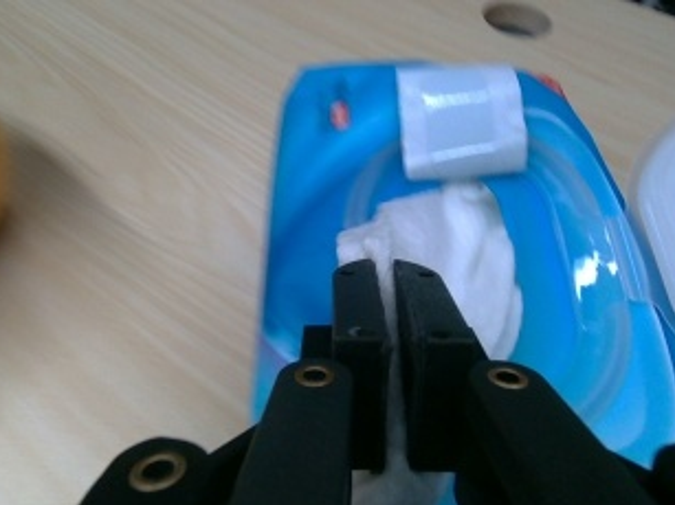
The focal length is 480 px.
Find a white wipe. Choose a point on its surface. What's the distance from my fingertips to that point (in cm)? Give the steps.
Where the fingertips would meet: pixel (371, 291), depth ~ 11.2 cm
White wipe: pixel (462, 119), depth ~ 14.8 cm
Ahead = object depth - fingertip depth = 14.8 - 11.2 = 3.6 cm
Right of the fingertips ~ 3.1 cm
Down from the fingertips ~ -5.1 cm
Distance = sqrt(ahead**2 + right**2 + down**2) = sqrt(3.6**2 + 3.1**2 + (-5.1)**2) = 7.0 cm
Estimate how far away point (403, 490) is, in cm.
7.9
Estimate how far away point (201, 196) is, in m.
0.228
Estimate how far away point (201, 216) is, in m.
0.222
